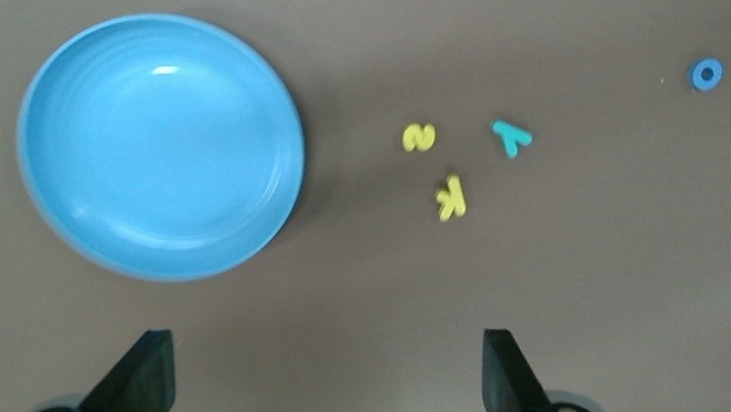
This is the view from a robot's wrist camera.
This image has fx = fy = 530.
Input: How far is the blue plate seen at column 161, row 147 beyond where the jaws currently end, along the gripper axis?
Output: 9.1 in.
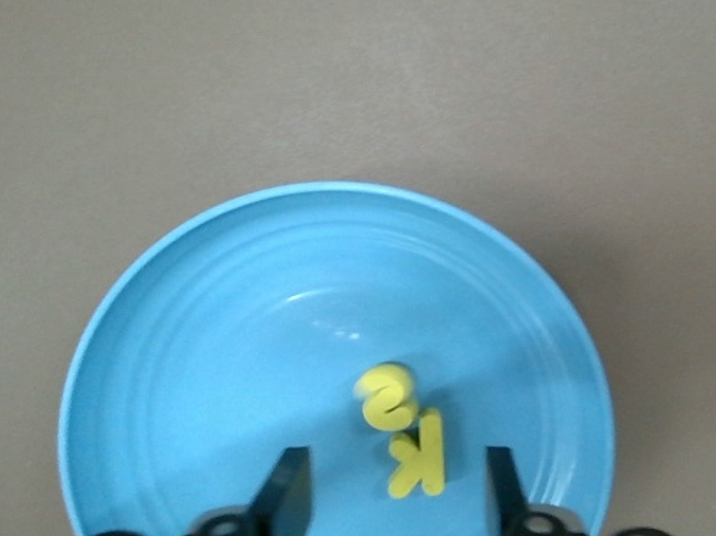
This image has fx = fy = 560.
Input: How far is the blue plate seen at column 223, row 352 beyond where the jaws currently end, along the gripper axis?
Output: 1.9 in.
